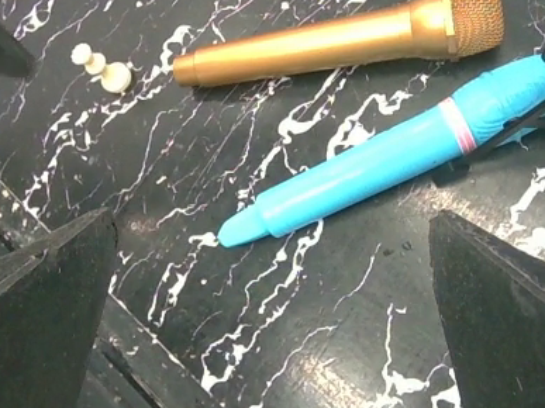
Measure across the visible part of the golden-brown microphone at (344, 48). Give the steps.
Actual size ~ 21.2 cm
Opposite edges: (203, 85), (501, 9)
Size in the image = sqrt((501 - 203)**2 + (85 - 9)**2) = 308 px
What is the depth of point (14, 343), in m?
0.09
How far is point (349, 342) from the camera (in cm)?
34.8
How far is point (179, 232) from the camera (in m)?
0.41
